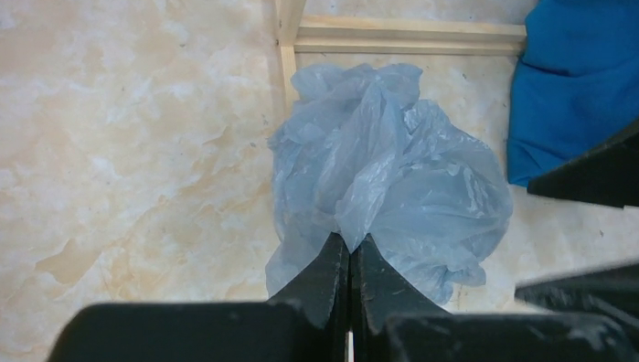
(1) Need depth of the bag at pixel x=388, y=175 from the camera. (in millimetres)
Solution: 144 mm.
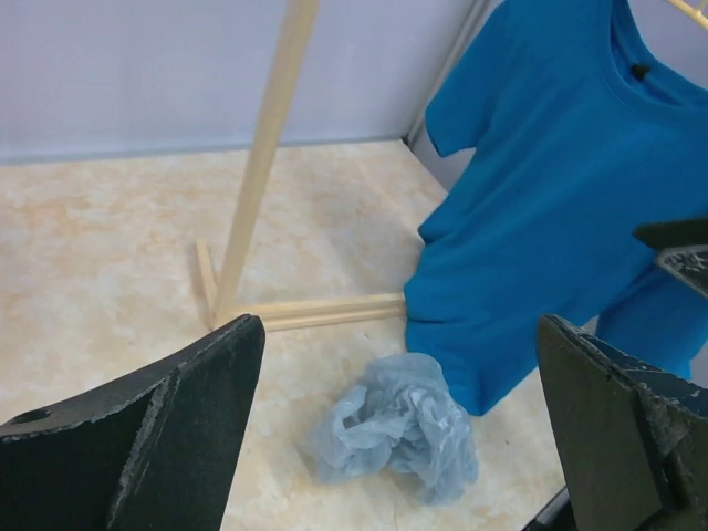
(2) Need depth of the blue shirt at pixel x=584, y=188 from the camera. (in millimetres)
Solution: 487 mm.
